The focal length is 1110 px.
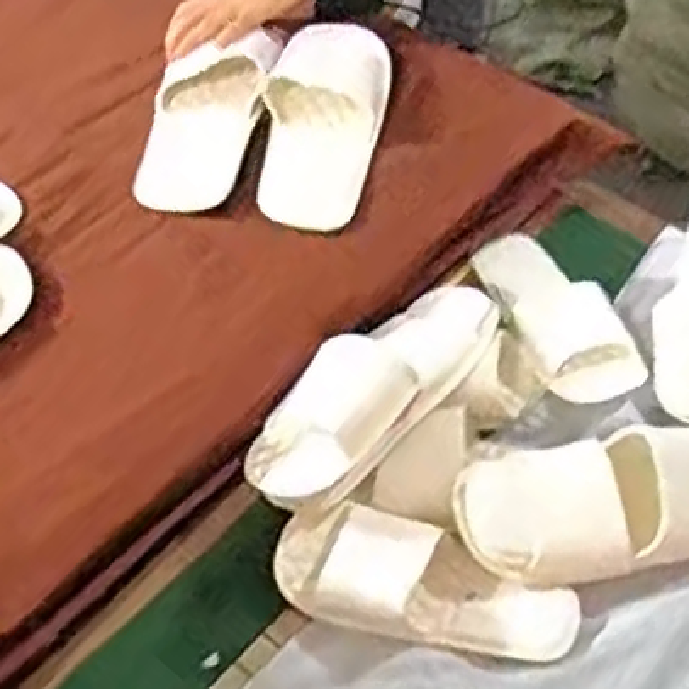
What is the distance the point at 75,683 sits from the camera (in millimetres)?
834

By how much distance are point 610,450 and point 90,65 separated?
2.096 ft

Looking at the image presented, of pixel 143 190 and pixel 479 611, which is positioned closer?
pixel 479 611

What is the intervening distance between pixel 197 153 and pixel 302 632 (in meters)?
0.450

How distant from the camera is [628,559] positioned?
0.876 meters

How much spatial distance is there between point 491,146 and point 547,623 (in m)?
0.449

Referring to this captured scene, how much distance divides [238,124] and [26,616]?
1.663 ft

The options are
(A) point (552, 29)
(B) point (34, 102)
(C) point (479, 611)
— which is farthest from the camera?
(A) point (552, 29)

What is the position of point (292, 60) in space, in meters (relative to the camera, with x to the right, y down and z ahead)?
(-0.051, -0.282, 1.101)

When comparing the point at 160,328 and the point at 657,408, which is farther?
the point at 657,408

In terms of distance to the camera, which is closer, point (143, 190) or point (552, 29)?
point (143, 190)

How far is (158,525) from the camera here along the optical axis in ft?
2.800

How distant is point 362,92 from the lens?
1092 millimetres

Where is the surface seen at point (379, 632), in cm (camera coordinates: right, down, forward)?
(2.6, 21.8, 84.9)

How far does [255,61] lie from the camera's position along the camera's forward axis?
42.73 inches

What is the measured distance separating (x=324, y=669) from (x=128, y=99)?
23.06 inches

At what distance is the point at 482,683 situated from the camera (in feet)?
2.780

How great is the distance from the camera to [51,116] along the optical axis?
1.091 metres

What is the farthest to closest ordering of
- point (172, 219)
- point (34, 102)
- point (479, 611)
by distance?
point (34, 102)
point (172, 219)
point (479, 611)

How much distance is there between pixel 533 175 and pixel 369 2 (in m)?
0.250

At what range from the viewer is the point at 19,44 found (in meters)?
1.156

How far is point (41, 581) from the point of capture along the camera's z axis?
77.3 centimetres

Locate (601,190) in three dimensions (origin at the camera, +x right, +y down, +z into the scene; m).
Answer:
(0.281, -0.168, 1.220)
